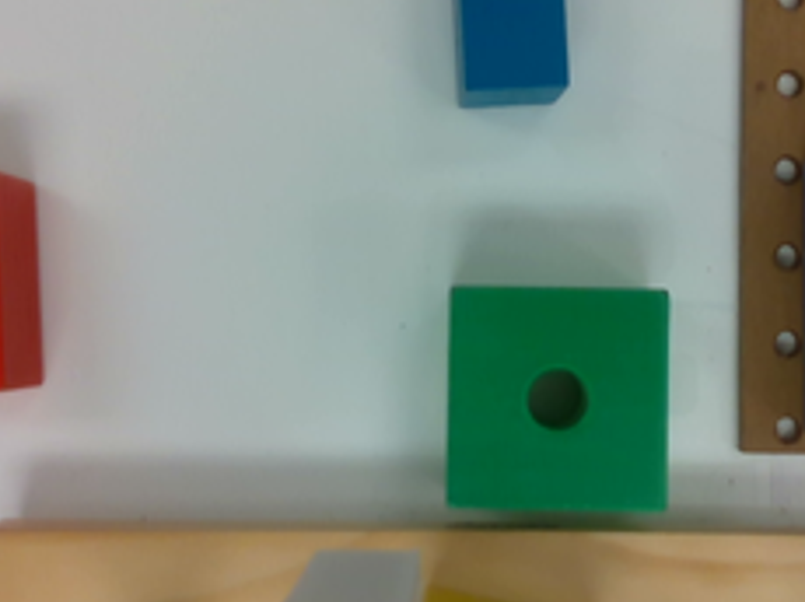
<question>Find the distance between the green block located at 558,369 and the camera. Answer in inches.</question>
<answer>11.5</answer>
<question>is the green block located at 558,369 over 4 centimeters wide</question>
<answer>Yes</answer>
